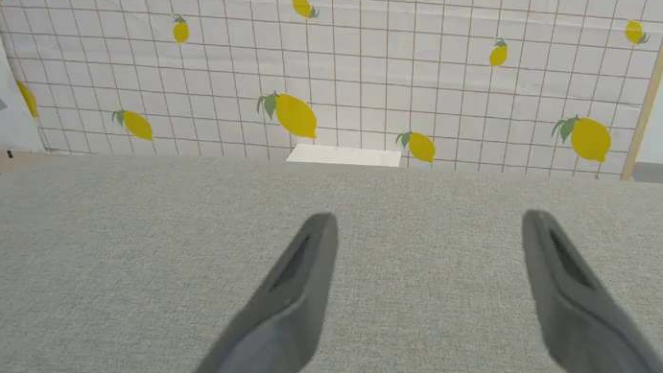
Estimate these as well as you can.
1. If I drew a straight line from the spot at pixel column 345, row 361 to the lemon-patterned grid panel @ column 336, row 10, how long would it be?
Approximately 74.8 cm.
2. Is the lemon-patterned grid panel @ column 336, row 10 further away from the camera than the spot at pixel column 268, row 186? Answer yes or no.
Yes.
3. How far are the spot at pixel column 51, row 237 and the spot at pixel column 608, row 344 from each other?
Approximately 39.2 cm.
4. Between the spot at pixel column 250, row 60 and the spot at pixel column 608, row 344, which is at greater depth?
The spot at pixel column 250, row 60.
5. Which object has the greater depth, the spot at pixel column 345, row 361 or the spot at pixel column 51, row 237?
The spot at pixel column 51, row 237.
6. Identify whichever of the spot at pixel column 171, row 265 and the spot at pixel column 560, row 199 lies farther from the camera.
The spot at pixel column 560, row 199.
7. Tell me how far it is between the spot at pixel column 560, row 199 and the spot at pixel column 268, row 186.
Approximately 25.8 cm.
